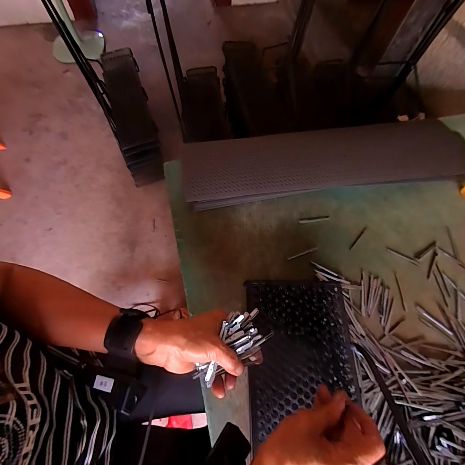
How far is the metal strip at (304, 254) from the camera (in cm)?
46.4
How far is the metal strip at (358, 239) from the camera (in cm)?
48.9
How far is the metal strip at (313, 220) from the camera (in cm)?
49.5
